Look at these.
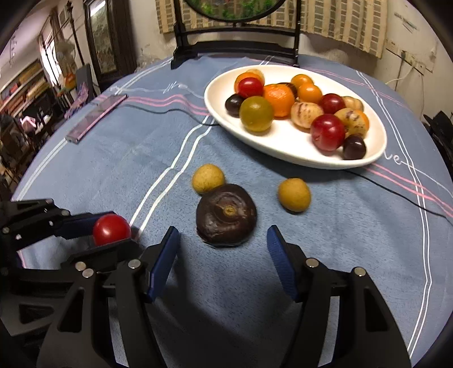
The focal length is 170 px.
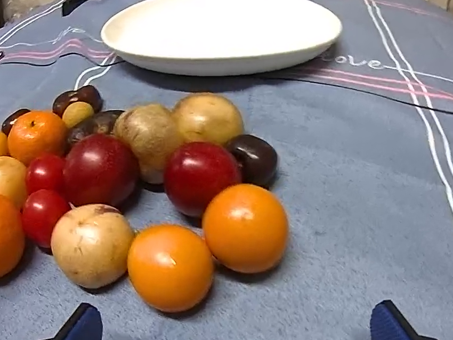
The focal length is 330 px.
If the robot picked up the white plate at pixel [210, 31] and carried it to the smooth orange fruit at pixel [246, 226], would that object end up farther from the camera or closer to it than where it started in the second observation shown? closer
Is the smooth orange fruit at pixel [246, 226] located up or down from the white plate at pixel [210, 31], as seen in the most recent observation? down
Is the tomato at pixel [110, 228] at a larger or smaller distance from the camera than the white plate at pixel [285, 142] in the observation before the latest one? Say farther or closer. closer
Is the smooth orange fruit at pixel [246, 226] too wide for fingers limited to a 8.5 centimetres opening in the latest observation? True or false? false
